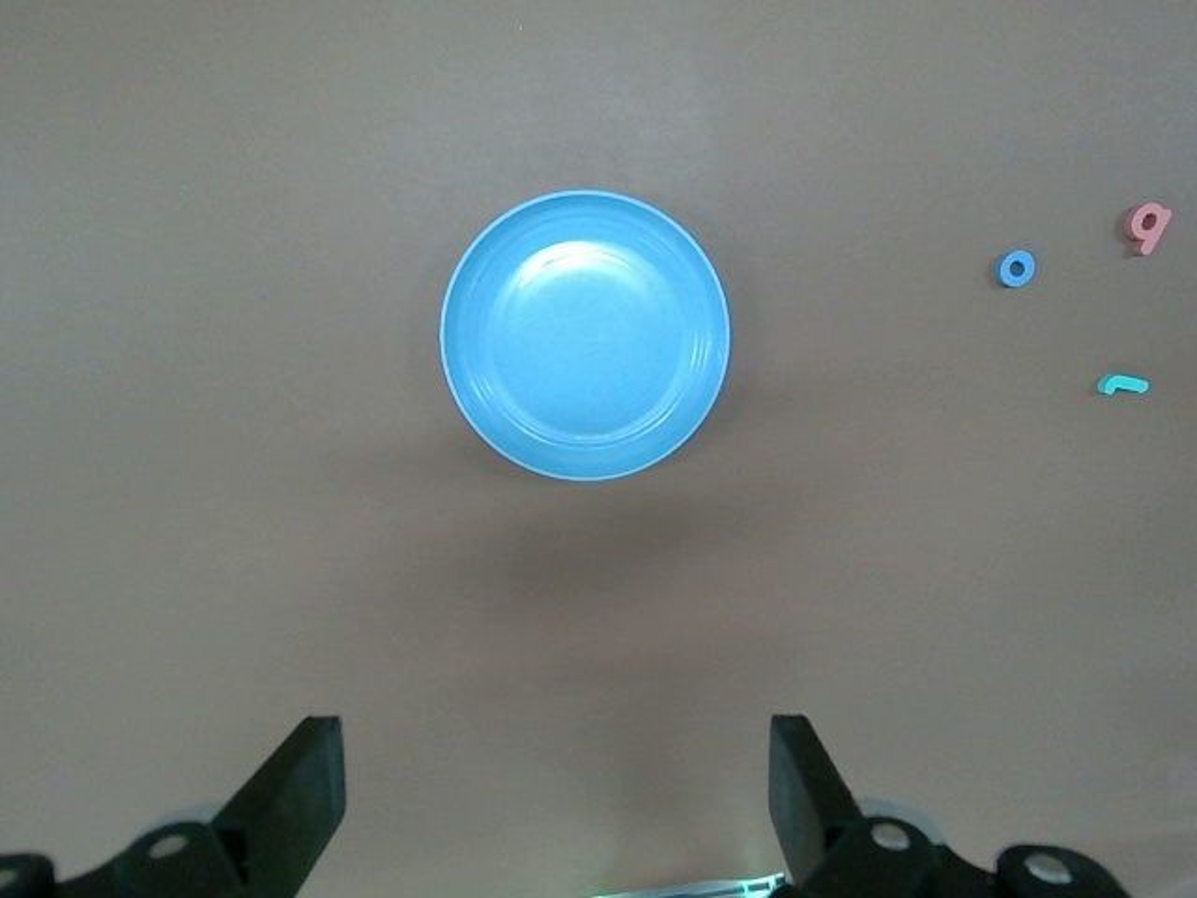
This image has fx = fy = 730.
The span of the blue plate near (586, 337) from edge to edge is 7.8 inches.
